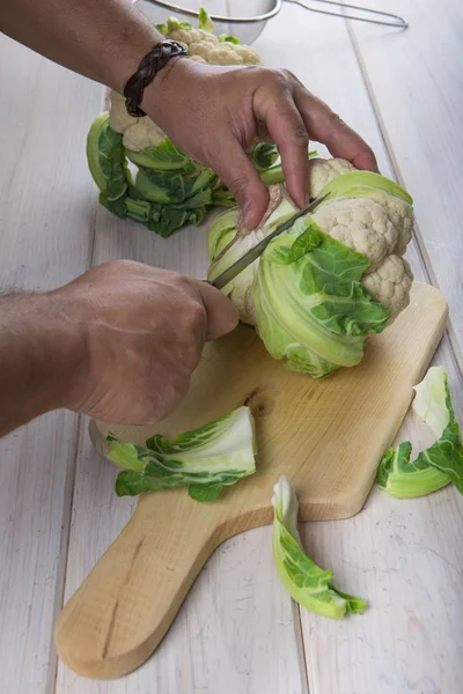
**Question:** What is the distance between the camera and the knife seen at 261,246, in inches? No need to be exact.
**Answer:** The camera is 41 in from the knife seen at 261,246.

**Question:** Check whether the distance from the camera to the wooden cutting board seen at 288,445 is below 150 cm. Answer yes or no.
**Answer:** Yes.

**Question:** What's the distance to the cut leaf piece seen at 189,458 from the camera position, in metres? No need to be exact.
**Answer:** Close to 0.98 m.

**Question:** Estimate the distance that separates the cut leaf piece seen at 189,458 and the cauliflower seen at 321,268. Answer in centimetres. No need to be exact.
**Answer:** ~17 cm

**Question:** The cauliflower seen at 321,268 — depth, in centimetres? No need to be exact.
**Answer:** The depth is 100 cm.

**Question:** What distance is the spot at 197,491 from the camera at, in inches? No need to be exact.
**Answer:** Close to 38 in.

